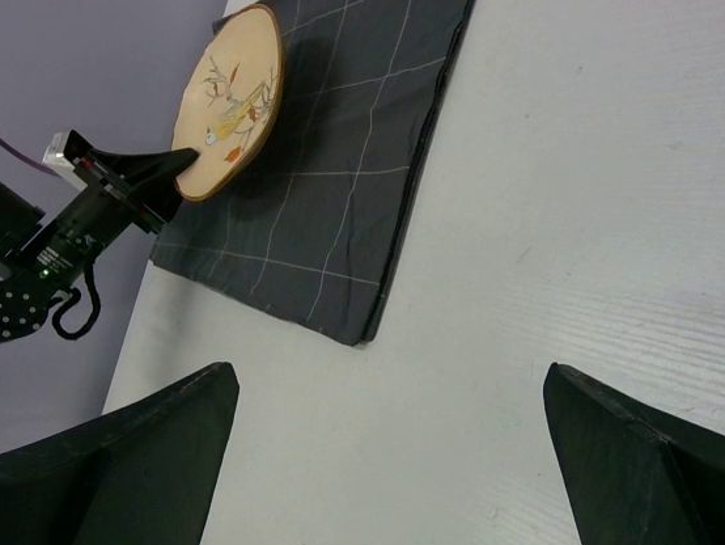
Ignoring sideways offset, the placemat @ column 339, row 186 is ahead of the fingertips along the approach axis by 28.4 cm.
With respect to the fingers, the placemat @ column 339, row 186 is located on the left.
